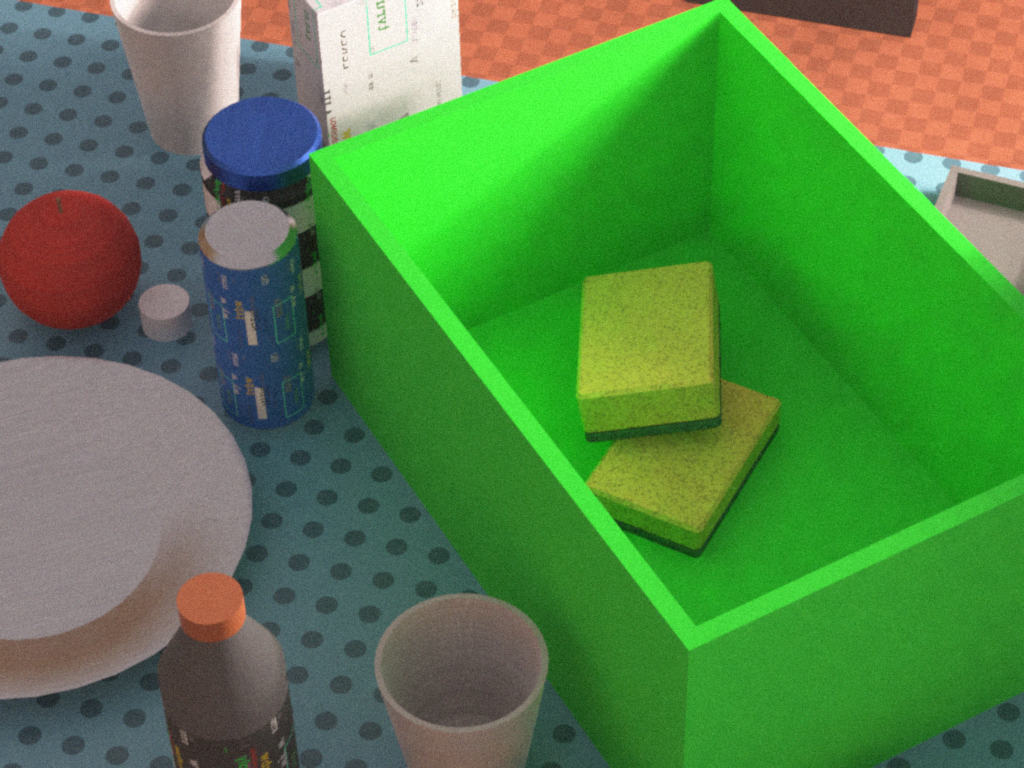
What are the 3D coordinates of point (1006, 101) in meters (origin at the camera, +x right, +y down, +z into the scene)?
(0.552, -0.316, 2.919)

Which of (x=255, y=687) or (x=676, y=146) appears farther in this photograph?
(x=676, y=146)

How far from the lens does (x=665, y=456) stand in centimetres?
141.9

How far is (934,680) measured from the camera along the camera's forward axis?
50.52 inches

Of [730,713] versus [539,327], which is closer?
[730,713]

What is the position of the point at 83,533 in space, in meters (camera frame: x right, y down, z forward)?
(-0.233, 0.081, 1.420)

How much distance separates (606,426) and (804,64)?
1.627 metres

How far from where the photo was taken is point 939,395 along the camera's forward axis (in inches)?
54.85

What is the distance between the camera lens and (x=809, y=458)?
1448mm

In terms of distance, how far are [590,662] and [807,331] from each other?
31.3cm

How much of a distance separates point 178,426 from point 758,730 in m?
0.404

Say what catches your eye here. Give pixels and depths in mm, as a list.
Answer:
- bottle [225,683]: 1189 mm
- cup [462,682]: 1318 mm

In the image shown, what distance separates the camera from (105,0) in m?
3.075

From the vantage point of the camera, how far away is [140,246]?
5.186 feet

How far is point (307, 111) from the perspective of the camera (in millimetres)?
1445

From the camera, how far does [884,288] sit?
1403 mm

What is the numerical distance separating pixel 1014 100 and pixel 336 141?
1564 millimetres

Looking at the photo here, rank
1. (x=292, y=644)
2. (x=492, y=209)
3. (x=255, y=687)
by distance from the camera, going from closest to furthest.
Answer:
(x=255, y=687) < (x=292, y=644) < (x=492, y=209)
